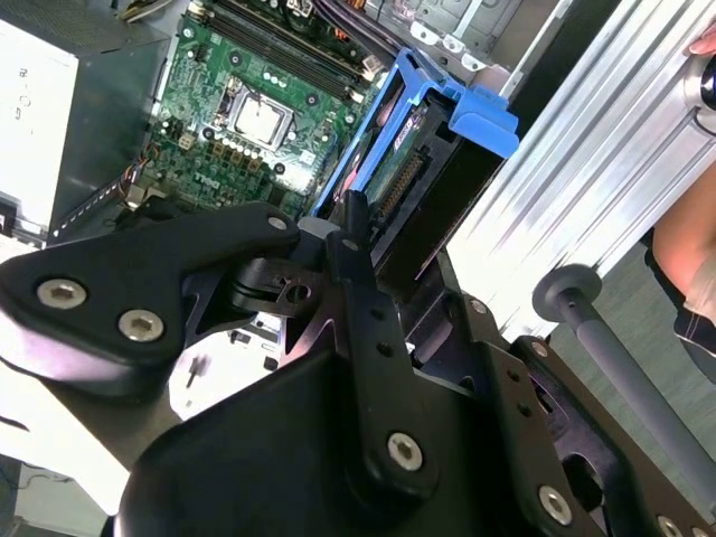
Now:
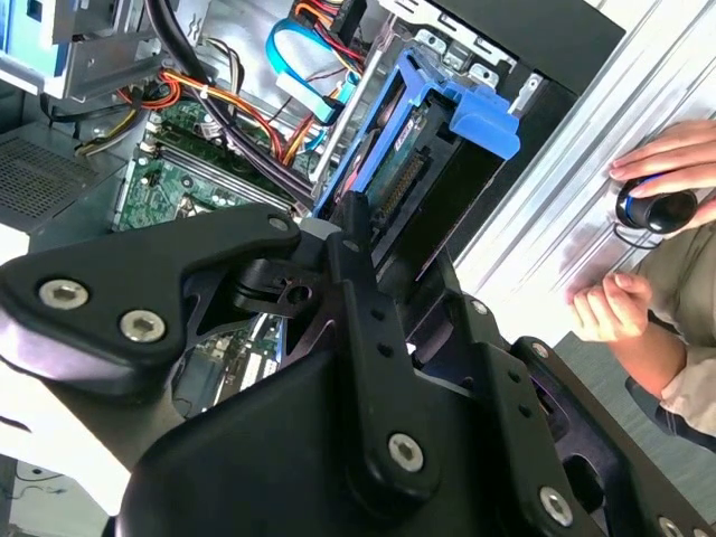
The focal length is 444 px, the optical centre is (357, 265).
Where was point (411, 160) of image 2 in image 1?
moved
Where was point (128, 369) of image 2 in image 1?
on the gripper
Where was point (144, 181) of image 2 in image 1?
[190, 55]
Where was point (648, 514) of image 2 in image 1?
on the gripper
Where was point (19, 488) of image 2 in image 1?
[25, 476]
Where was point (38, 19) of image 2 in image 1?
out of view
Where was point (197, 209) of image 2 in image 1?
[245, 91]
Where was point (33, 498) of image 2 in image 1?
[39, 487]
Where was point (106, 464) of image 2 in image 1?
on the gripper
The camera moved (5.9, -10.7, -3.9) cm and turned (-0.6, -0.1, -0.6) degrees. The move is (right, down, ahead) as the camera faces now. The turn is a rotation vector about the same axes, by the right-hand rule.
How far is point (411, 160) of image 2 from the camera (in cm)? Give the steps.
Match in image 1: it moved, so can't triangulate
Depth ≈ 13.0 cm
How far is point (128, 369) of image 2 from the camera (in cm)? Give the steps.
Match in image 1: it moves with the camera, so can't triangulate
Depth ≈ 6.2 cm
